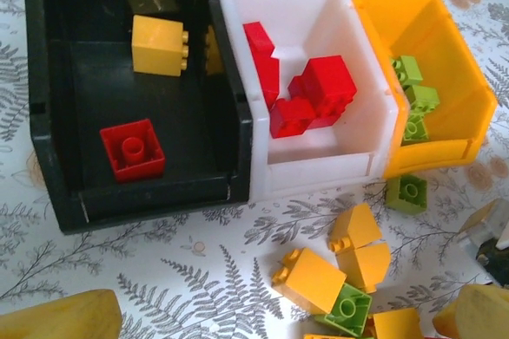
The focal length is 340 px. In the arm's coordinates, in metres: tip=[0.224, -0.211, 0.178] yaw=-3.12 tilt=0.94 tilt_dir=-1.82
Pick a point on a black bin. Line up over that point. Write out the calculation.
Black bin: at (52, 144)
Spot straight below the gripper: (204, 322)
Gap right in the image ~ -0.097 m
Gap up in the image ~ 0.083 m
Image right, in the arm's axes = (cos(yaw), sin(yaw)) = (cos(-3.12), sin(-3.12)) = (-1.000, -0.022)
Image up, in the arm's axes = (-sin(yaw), cos(yaw)) = (0.022, -1.000)
Move = gap right * image right + gap up * image up = -0.097 * (-1.000, -0.022) + 0.083 * (0.022, -1.000) = (0.099, -0.081) m
Goal = tip + move = (0.224, -0.211) + (0.099, -0.081) = (0.323, -0.292) m
Distance to move = sqrt(0.099**2 + (-0.081)**2) = 0.128 m
Lined up before the move (within 0.02 m)? 0.128 >= 0.02, so no
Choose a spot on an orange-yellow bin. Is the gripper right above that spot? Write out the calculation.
Orange-yellow bin: at (460, 92)
Spot straight below the gripper: (204, 322)
Gap right in the image ~ 0.224 m
Gap up in the image ~ 0.209 m
Image right, in the arm's axes = (cos(yaw), sin(yaw)) = (cos(-3.12), sin(-3.12)) = (-1.000, -0.022)
Image up, in the arm's axes = (-sin(yaw), cos(yaw)) = (0.022, -1.000)
Move = gap right * image right + gap up * image up = 0.224 * (-1.000, -0.022) + 0.209 * (0.022, -1.000) = (-0.219, -0.214) m
Goal = tip + move = (0.224, -0.211) + (-0.219, -0.214) = (0.005, -0.425) m
Distance to move = sqrt((-0.219)**2 + (-0.214)**2) = 0.306 m
Lined up (within 0.02 m)? 0.306 >= 0.02, so no
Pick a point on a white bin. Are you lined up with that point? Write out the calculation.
White bin: at (304, 174)
Spot straight below the gripper: (204, 322)
Gap right in the image ~ 0.060 m
Gap up in the image ~ 0.104 m
Image right, in the arm's axes = (cos(yaw), sin(yaw)) = (cos(-3.12), sin(-3.12)) = (-1.000, -0.022)
Image up, in the arm's axes = (-sin(yaw), cos(yaw)) = (0.022, -1.000)
Move = gap right * image right + gap up * image up = 0.060 * (-1.000, -0.022) + 0.104 * (0.022, -1.000) = (-0.058, -0.105) m
Goal = tip + move = (0.224, -0.211) + (-0.058, -0.105) = (0.166, -0.316) m
Distance to move = sqrt((-0.058)**2 + (-0.105)**2) = 0.120 m
Lined up (within 0.02 m)? 0.120 >= 0.02, so no
